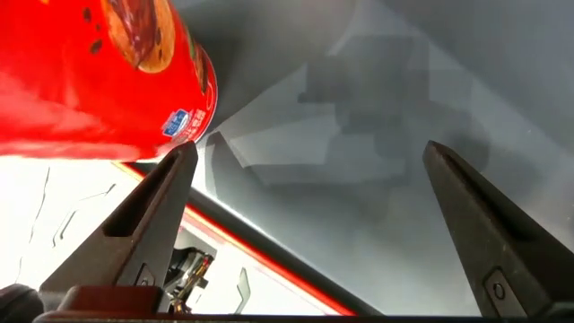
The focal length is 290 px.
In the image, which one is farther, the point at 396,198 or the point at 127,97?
the point at 396,198

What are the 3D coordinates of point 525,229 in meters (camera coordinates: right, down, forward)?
(0.065, 0.018, 0.080)

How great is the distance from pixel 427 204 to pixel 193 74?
13.7cm

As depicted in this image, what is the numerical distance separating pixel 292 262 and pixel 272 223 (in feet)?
0.077

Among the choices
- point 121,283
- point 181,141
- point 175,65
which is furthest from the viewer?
point 181,141

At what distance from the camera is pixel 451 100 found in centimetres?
16.4

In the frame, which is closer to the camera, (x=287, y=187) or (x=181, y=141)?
(x=181, y=141)

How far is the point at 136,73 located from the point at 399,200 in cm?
13.8

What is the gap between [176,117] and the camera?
108 millimetres

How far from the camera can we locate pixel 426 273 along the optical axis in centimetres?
16.3

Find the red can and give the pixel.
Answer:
[99,71]

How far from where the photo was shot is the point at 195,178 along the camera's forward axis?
0.487 ft

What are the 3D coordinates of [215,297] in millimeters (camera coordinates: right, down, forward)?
(-193, 374, 808)

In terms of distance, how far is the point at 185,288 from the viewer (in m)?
0.817

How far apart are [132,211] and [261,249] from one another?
7.9 cm

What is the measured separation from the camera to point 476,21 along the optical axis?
0.165m

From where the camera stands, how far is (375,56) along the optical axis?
0.158 metres

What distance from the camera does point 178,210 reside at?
10.6 centimetres
